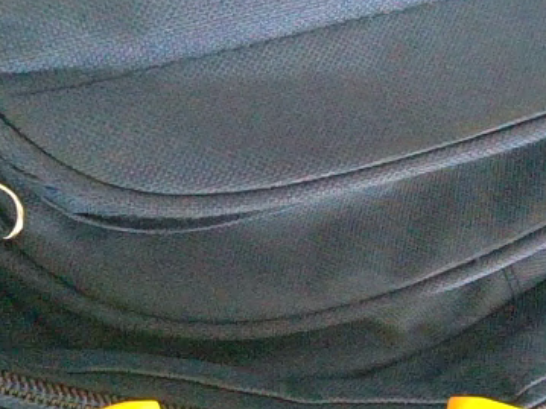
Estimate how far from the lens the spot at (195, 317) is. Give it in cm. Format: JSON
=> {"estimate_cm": 13.5}
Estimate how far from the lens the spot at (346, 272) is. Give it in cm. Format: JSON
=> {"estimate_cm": 14.8}
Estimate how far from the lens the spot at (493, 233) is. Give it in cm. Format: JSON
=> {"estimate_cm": 15.9}
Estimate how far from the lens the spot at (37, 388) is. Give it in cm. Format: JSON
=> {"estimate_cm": 11.4}
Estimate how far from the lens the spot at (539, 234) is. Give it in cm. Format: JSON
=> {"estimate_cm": 16.0}
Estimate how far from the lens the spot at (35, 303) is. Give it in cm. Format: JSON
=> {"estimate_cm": 12.9}
